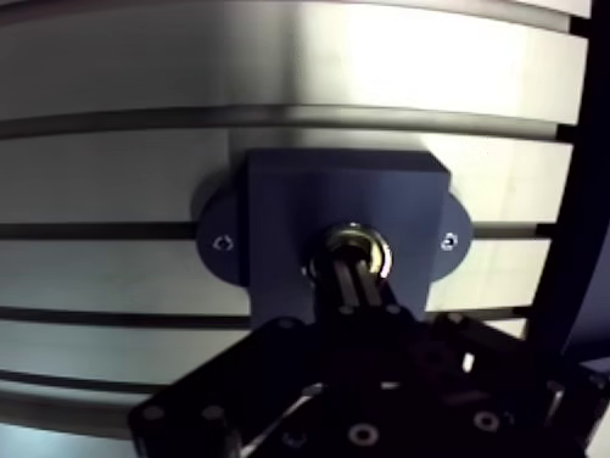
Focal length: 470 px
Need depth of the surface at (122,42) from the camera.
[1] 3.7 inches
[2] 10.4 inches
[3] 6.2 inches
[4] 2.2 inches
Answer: 3
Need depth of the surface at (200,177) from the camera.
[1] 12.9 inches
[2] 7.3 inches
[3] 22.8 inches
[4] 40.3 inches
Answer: 2
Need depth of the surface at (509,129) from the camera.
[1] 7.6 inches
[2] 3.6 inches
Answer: 1
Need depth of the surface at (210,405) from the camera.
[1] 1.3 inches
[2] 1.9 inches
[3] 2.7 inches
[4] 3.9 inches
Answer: 4
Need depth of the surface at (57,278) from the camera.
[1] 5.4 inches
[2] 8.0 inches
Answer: 2
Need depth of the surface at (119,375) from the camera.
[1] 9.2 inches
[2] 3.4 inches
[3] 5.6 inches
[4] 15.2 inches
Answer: 1
